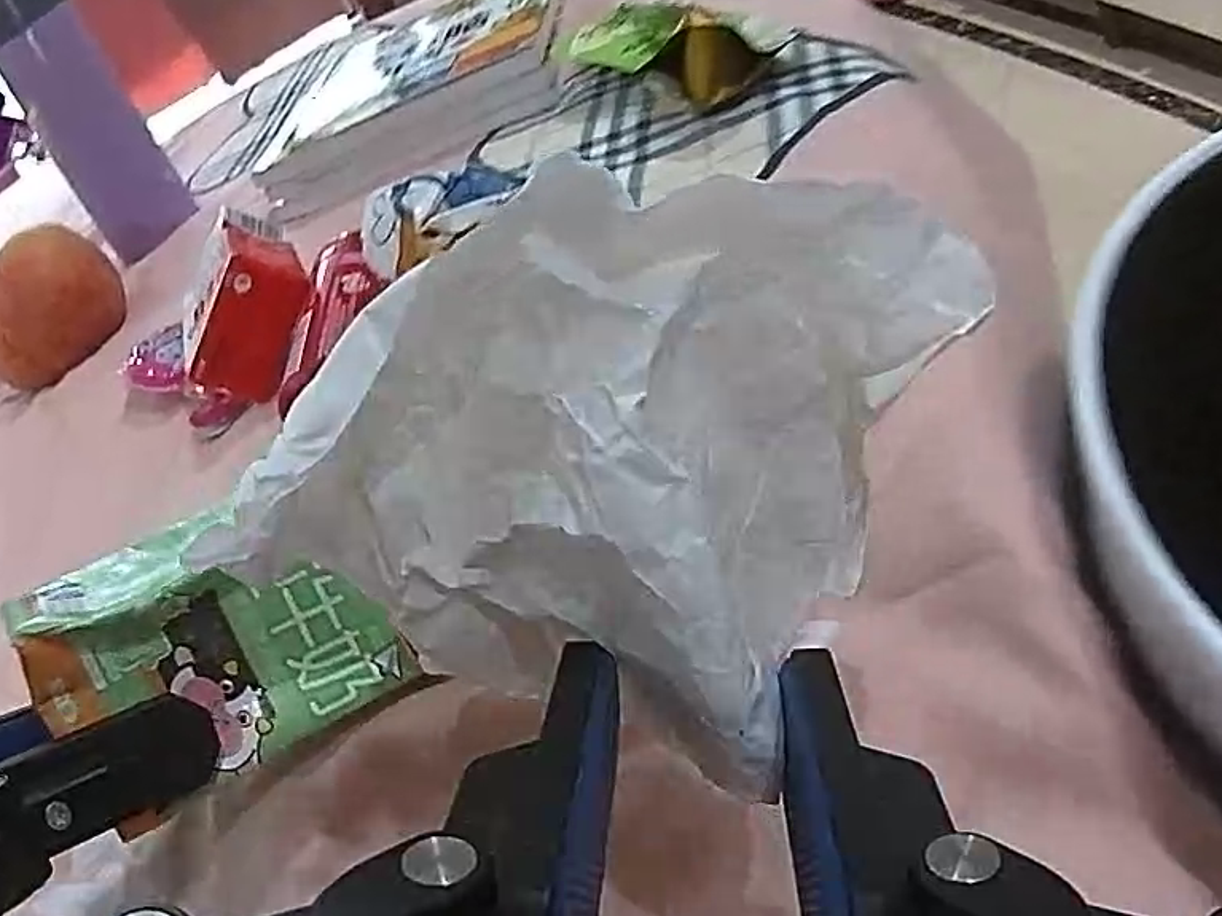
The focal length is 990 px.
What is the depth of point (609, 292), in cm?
12.2
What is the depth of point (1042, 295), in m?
0.237
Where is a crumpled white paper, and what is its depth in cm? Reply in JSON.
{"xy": [620, 427], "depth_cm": 11.7}
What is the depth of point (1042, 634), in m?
0.150
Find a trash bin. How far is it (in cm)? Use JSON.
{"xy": [1178, 602], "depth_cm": 12.4}
